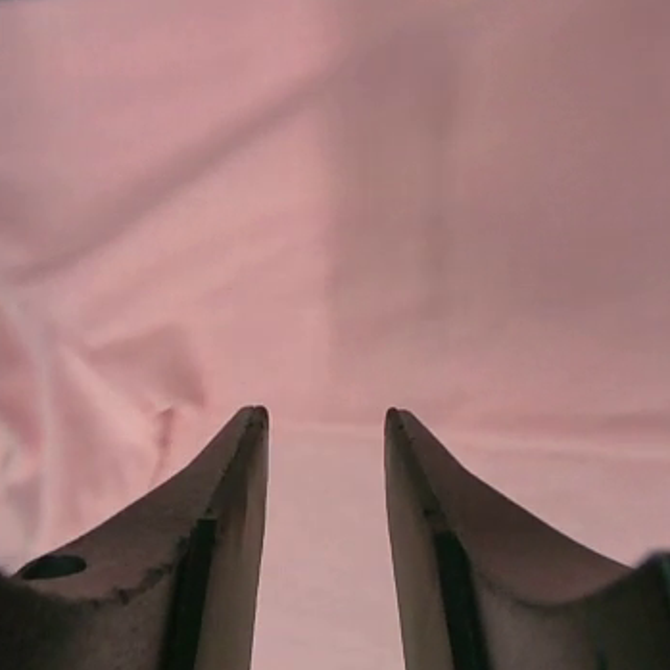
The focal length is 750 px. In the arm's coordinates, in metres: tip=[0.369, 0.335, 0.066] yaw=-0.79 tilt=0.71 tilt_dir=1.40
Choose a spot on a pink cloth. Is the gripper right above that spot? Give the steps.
Pink cloth: at (557, 171)
Going straight down, the gripper lands at: (414, 349)
Error right in the picture ≈ 0.032 m
Error up in the picture ≈ 0.045 m
Picture right, in the arm's axes = (cos(yaw), sin(yaw)) = (cos(-0.79), sin(-0.79)) = (0.704, -0.710)
Picture up, in the arm's axes = (-sin(yaw), cos(yaw)) = (0.710, 0.704)
Move = error right × picture right + error up × picture up = 0.032 × (0.704, -0.710) + 0.045 × (0.710, 0.704) = (0.054, 0.009) m
Goal = tip + move = (0.369, 0.335) + (0.054, 0.009) = (0.423, 0.344) m
Length of the move = √(0.054² + 0.009²) = 0.055 m
Lined up (within 0.02 m)? 0.055 ≥ 0.02, so no
